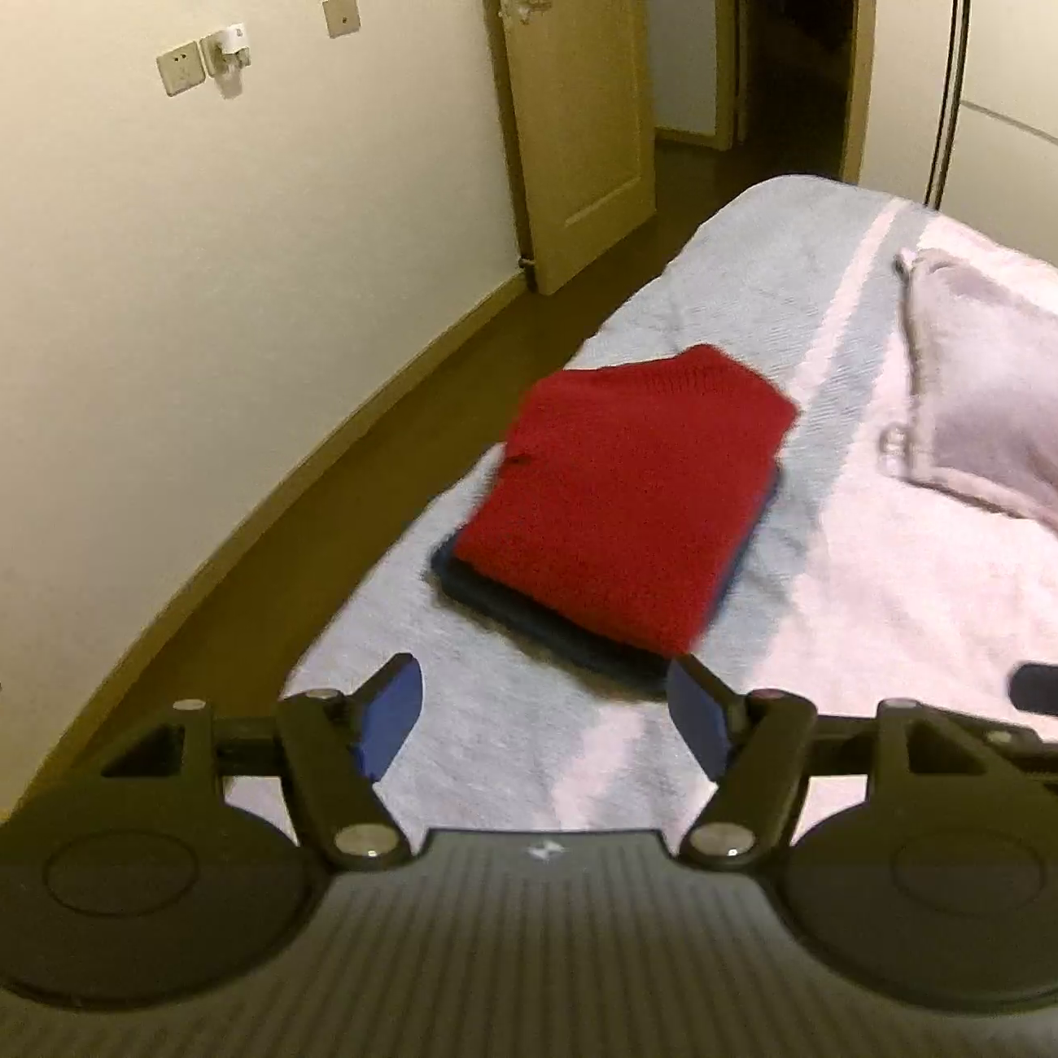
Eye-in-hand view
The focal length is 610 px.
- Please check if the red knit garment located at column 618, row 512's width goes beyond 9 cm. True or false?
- true
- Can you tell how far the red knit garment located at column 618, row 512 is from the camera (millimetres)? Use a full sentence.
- The depth of the red knit garment located at column 618, row 512 is 467 mm.
